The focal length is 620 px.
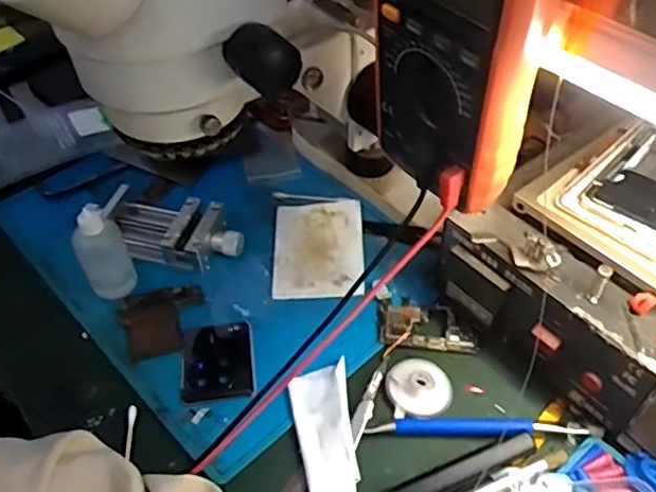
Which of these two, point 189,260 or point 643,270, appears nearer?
point 643,270

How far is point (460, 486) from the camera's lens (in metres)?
0.373

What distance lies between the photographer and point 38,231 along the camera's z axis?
1.761ft

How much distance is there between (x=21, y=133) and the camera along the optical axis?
591mm

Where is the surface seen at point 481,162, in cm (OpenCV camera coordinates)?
(8.0, -4.3, 32.0)

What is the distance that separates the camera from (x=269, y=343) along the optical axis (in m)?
0.460

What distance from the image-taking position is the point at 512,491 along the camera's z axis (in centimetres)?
37.5

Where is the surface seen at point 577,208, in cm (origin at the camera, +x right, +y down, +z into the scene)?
(15.7, -2.4, 39.0)

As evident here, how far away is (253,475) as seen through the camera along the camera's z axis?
393 mm

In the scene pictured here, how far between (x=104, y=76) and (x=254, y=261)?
20.9 centimetres

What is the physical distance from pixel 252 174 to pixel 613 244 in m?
0.325

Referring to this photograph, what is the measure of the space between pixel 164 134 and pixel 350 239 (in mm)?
202

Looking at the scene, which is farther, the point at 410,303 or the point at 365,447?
the point at 410,303

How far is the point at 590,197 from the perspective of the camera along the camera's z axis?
38.9 centimetres

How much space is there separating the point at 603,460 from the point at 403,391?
0.430 feet

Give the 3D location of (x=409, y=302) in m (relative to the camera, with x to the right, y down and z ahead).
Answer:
(0.063, 0.044, 0.480)

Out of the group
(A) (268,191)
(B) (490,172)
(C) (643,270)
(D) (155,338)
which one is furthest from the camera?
(A) (268,191)

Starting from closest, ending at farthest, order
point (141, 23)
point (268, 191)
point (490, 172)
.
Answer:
point (141, 23) → point (490, 172) → point (268, 191)

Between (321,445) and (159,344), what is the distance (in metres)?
0.143

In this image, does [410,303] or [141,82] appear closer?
[141,82]

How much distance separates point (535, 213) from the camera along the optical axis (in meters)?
0.407

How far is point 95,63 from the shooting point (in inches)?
13.07

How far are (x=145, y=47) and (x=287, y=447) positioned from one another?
0.259m
